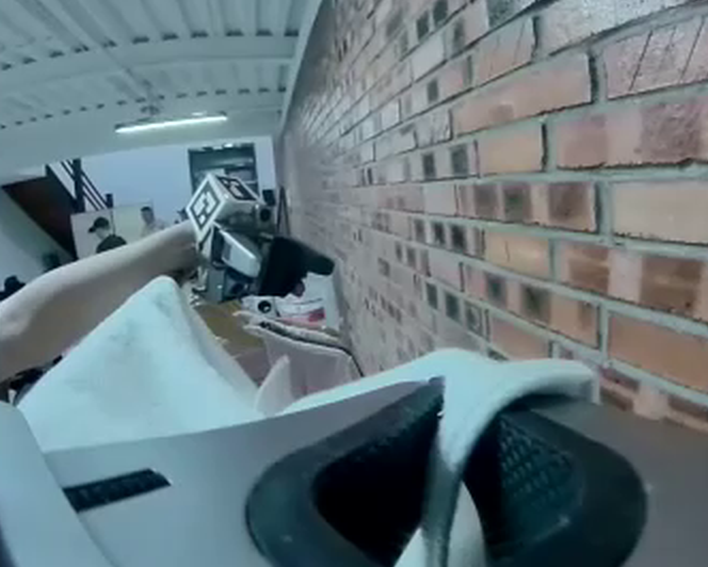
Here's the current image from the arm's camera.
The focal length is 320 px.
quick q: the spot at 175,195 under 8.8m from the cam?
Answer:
yes
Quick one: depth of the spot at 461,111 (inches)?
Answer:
15.2in
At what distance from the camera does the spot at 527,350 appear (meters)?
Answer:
0.368m
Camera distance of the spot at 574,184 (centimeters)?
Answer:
24.1cm
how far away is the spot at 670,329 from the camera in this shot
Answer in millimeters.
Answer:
179mm
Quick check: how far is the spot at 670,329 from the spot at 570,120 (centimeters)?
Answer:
21.0cm
